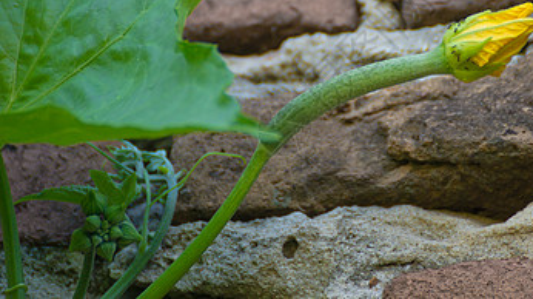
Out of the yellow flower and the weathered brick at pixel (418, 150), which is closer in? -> the yellow flower
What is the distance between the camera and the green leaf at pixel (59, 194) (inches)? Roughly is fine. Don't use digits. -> twenty-two inches
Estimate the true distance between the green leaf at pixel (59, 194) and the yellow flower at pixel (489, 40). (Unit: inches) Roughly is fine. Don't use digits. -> nine inches
